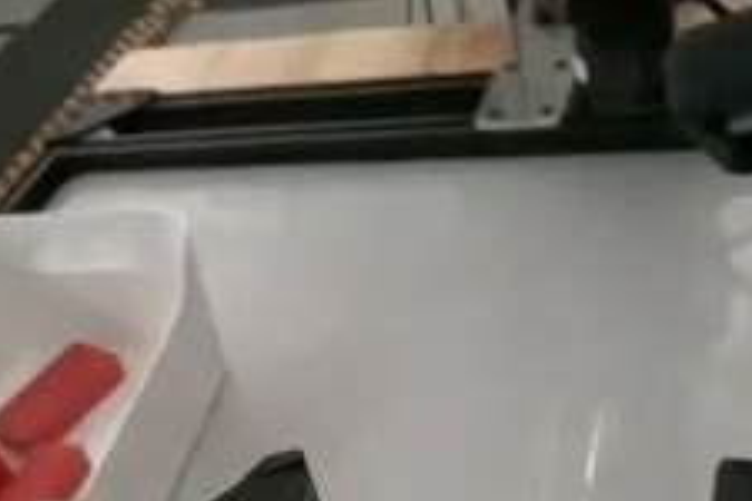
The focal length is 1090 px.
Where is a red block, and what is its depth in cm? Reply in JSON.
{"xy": [81, 375], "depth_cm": 51.2}
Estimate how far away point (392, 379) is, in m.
0.50
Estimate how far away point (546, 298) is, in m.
0.52
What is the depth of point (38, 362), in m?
0.53
